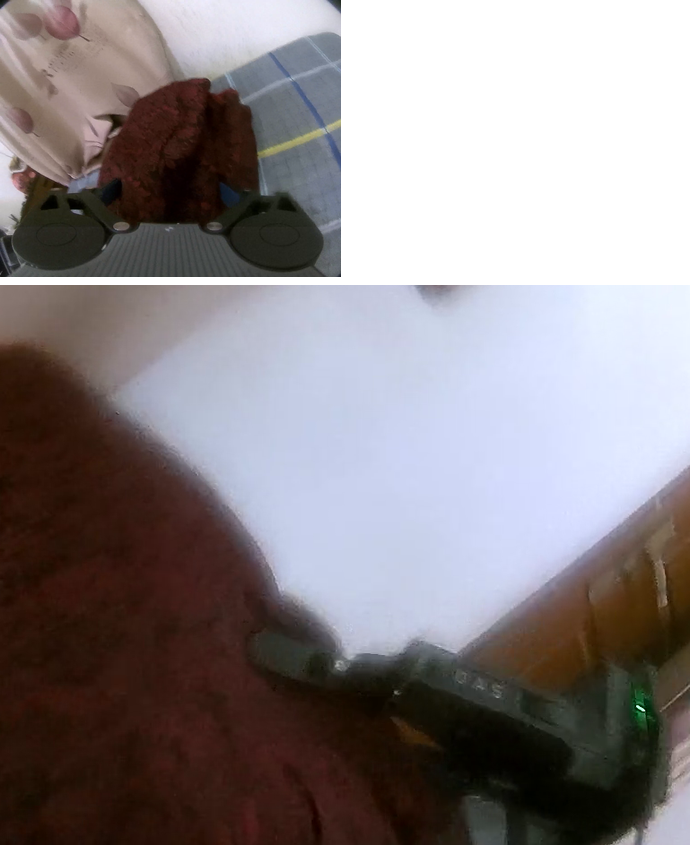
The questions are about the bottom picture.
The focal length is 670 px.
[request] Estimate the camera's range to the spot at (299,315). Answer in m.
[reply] about 0.504m
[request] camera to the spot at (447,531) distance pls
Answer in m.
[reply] about 0.747m
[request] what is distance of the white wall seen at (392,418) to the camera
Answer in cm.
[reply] about 61.4cm
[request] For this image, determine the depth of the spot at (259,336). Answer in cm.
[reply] about 50.0cm
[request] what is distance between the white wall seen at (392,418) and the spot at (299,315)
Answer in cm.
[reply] about 14.7cm
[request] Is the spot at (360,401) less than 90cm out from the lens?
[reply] yes
